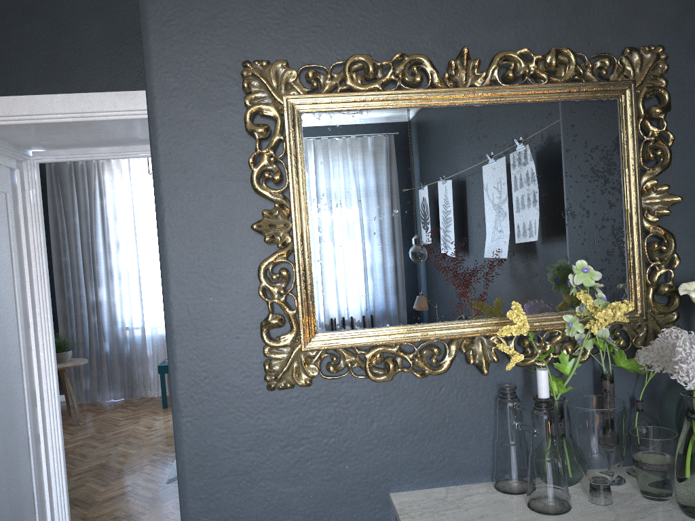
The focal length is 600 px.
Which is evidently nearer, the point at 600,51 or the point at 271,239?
the point at 271,239

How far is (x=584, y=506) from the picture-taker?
1.34m

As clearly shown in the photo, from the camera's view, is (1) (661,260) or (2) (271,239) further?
(1) (661,260)

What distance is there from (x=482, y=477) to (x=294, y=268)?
71cm

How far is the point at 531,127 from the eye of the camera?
147cm

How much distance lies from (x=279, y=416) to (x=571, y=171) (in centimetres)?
93

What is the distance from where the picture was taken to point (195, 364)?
1.42m

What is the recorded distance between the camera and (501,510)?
1.35 metres

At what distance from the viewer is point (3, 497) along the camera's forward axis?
286 cm

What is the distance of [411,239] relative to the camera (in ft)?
4.75

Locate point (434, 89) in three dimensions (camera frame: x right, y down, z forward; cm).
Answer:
(21, -43, 143)

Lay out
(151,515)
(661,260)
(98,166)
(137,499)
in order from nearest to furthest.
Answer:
(661,260) < (151,515) < (137,499) < (98,166)

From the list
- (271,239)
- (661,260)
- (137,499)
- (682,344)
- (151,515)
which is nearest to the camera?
(682,344)

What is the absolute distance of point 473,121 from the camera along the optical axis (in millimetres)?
1453

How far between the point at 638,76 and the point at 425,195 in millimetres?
610

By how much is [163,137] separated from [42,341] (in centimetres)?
242

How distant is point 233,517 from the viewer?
4.74ft

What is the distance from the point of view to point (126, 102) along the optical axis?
96.2 inches

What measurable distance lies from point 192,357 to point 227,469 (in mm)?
282

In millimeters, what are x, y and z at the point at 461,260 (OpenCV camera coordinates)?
(276, -24, 1461)

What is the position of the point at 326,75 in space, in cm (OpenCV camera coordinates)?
(-5, -45, 141)

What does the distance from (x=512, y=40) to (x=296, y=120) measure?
1.88 feet

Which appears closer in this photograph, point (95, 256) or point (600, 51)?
point (600, 51)
